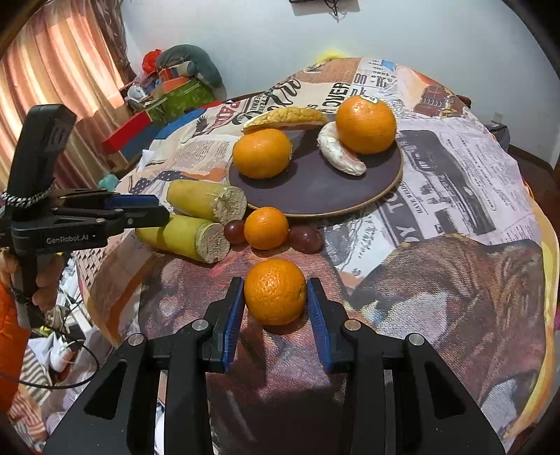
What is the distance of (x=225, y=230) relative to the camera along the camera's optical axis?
0.173m

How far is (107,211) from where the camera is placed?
0.127 m

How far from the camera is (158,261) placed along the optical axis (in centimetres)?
18.8

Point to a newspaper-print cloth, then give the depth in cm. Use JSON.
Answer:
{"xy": [438, 175], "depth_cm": 17.2}

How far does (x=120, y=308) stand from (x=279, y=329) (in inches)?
6.24

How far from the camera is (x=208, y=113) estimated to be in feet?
1.360

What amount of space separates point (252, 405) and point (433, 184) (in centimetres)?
23.2

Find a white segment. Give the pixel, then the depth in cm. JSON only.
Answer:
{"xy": [340, 152], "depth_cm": 19.9}

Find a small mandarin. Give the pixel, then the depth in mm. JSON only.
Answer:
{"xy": [275, 291], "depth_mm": 102}

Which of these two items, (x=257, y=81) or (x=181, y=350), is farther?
(x=257, y=81)

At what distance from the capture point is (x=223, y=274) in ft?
0.533

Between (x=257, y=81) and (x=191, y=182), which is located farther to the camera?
(x=257, y=81)

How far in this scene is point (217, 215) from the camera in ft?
0.566

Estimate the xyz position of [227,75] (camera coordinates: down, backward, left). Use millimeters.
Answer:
(-1218, -1342, 358)

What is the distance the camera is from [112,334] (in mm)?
151

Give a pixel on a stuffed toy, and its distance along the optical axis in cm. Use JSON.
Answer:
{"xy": [201, 61], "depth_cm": 116.9}

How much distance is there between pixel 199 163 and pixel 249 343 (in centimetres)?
25.6

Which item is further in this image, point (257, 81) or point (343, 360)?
point (257, 81)

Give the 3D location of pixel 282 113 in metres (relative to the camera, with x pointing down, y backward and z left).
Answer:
(-0.127, -0.208, -0.010)

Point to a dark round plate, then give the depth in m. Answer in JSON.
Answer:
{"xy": [315, 189], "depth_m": 0.203}

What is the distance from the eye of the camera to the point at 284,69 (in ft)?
3.936

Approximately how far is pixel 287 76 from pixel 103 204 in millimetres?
1538
